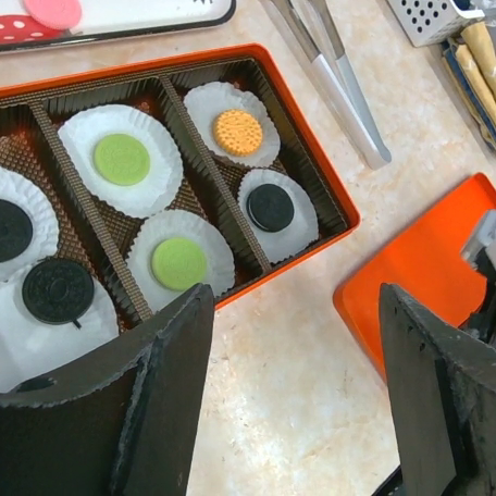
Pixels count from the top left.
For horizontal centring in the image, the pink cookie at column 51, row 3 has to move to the right.
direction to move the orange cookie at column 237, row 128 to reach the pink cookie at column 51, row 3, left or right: left
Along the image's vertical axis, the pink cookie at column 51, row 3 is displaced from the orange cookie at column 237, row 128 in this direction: up.
